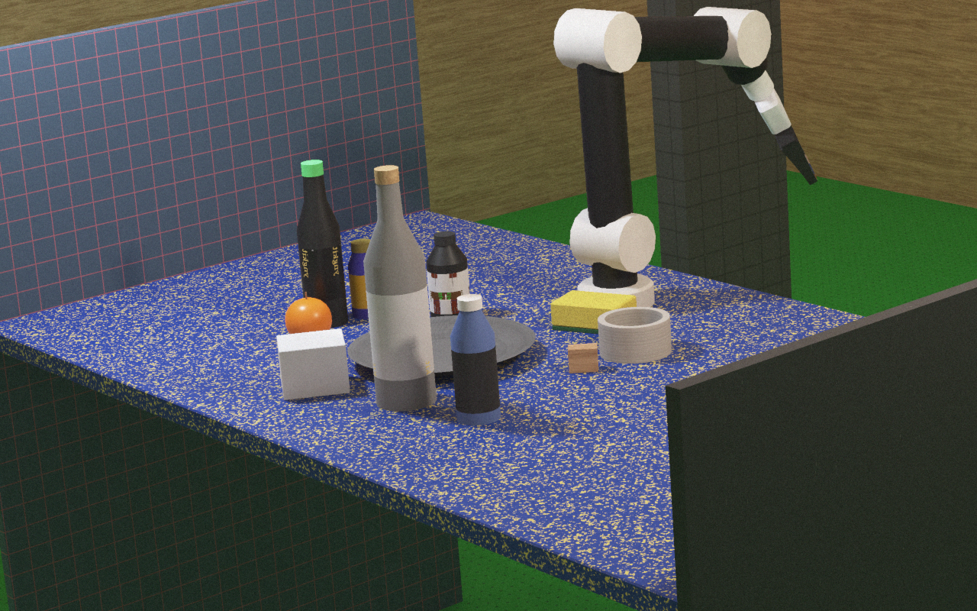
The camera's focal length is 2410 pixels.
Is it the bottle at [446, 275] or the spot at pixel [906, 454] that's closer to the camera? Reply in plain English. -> Depth-wise, of the bottle at [446, 275] and the spot at pixel [906, 454], the nearer is the spot at pixel [906, 454].
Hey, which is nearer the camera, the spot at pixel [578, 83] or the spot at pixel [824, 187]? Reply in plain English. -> Comparing the spot at pixel [578, 83] with the spot at pixel [824, 187], the nearer to the camera is the spot at pixel [578, 83].
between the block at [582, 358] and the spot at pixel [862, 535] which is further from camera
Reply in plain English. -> Comparing how far the block at [582, 358] and the spot at pixel [862, 535] are from the camera, the farther is the block at [582, 358].
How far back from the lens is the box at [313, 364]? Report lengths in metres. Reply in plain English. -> The z-distance from the camera to the box at [313, 364] is 3.06 m.
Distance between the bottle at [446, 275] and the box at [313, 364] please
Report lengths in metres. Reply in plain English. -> A string stretched from the bottle at [446, 275] to the box at [313, 364] would measure 0.33 m.
